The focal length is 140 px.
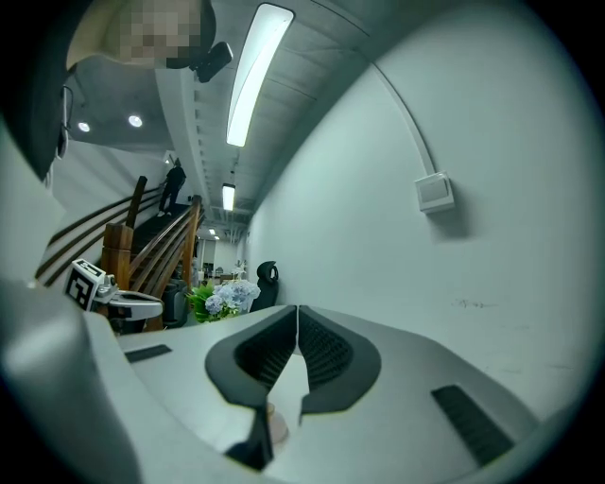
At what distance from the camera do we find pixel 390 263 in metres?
0.396

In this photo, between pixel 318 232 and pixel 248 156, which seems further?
pixel 248 156

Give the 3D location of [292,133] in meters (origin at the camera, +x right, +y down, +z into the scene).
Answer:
(-0.118, -1.241, 1.429)

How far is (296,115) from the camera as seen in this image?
47.02 inches

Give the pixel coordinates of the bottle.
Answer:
[276, 426]

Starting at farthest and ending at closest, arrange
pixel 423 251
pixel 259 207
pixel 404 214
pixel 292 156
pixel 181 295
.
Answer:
pixel 259 207 → pixel 181 295 → pixel 292 156 → pixel 404 214 → pixel 423 251

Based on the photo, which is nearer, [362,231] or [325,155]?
[362,231]

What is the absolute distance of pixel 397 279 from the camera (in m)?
0.369

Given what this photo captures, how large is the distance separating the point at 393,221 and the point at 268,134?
1.729 meters

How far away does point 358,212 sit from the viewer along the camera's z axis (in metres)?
0.533

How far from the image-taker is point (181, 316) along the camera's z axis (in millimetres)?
1701

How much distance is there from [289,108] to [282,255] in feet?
4.765

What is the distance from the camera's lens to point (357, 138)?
0.550 meters

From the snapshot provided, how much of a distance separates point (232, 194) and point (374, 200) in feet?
8.006

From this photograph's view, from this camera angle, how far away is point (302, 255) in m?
0.904

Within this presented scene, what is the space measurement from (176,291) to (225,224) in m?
2.234

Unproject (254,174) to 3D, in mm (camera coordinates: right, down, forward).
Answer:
(-821, -1127, 2242)

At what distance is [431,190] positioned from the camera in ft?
0.875
